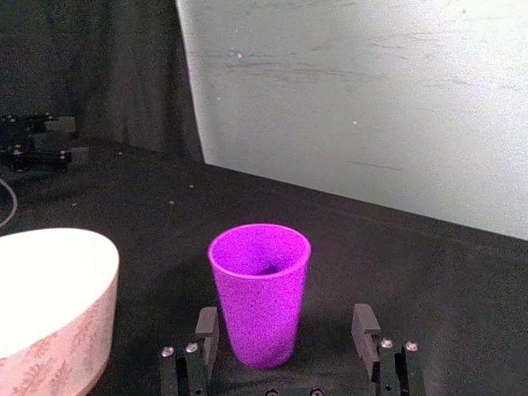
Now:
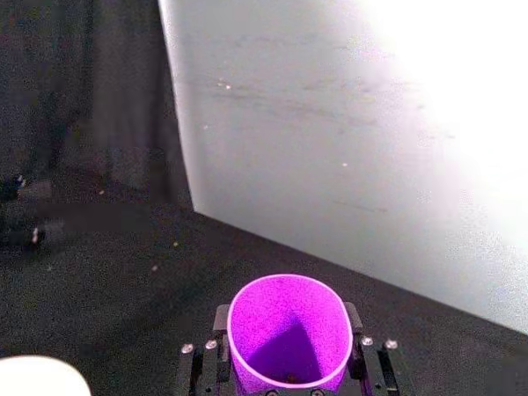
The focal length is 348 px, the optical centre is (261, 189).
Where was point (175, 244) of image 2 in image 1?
[191, 186]
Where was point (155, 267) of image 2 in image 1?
[172, 202]
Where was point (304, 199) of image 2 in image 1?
[316, 162]
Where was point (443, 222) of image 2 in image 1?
[455, 172]
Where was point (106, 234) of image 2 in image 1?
[124, 181]
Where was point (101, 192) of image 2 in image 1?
[119, 153]
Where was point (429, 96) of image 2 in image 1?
[437, 43]
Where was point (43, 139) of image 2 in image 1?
[64, 110]
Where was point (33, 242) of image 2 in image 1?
[61, 160]
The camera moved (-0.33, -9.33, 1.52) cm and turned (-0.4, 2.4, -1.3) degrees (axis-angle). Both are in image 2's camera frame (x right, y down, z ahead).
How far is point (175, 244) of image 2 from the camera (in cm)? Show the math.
Same point in image 1: (191, 186)
Lens distortion: small
Corrected for the turn = (191, 186) rotated by (0.4, -2.4, 1.3) degrees = (176, 182)
Disparity in y = 182 - 244 = -62 px
Pixels from centre = 182 - 189 = -7 px
Depth = (focal length · move down - pixels from centre · move ahead) / disparity = (348 · (-9.33) - (-7) · 1.52) / (-62) = (-3246.84 - (-10.64)) / (-62) = -3236.2 / (-62) = 52.2 cm
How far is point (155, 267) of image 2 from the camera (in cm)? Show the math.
Same point in image 1: (172, 202)
Lens distortion: small
Corrected for the turn = (172, 202) rotated by (0.4, -2.4, 1.3) degrees = (156, 197)
Disparity in y = 197 - 267 = -70 px
Pixels from centre = 197 - 189 = 8 px
Depth = (focal length · move down - pixels from centre · move ahead) / disparity = (348 · (-9.33) - 8 · 1.52) / (-70) = (-3246.84 - 12.16) / (-70) = -3259 / (-70) = 46.6 cm
